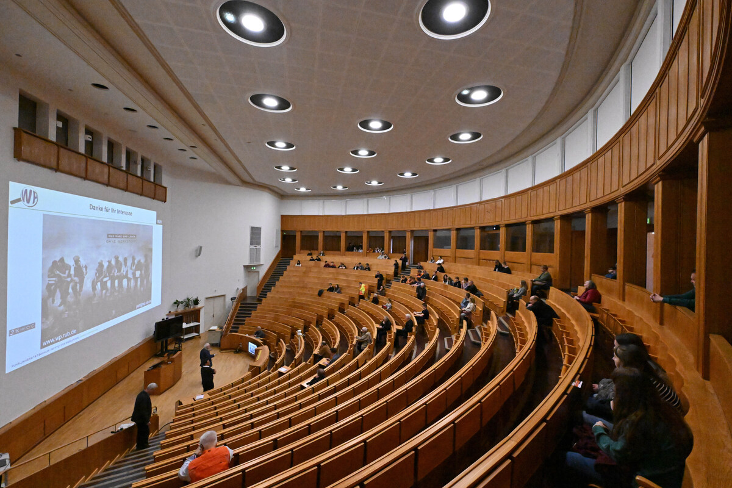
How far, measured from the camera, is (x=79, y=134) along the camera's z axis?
6871 millimetres

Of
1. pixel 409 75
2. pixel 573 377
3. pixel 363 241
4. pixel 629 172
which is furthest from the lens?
pixel 363 241

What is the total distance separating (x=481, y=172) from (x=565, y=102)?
5618 millimetres

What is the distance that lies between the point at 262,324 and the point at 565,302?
11.0 meters

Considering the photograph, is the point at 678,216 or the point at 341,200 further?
the point at 341,200

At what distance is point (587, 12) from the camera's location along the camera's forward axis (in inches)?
166

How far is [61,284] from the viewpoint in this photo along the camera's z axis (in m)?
6.16

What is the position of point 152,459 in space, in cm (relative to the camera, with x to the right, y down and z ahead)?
(-307, 311, 450)

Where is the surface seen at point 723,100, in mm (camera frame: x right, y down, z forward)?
(2486, -998, 2170)

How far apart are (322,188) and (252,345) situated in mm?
8922

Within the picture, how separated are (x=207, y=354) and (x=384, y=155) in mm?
7879

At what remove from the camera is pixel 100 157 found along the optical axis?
7.66 metres

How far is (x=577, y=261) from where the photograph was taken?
809cm

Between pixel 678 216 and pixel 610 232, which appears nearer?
pixel 678 216

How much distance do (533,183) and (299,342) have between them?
8625mm

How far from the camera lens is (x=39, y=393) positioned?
19.1 feet

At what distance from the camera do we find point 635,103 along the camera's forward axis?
15.8 ft

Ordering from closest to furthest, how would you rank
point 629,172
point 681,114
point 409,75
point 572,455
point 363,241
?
point 572,455
point 681,114
point 629,172
point 409,75
point 363,241

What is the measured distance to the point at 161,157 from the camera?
10.5 meters

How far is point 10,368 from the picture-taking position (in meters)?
5.09

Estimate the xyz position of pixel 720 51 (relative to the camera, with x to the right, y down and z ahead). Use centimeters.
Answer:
(217, -118, 191)

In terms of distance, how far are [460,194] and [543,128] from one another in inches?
216
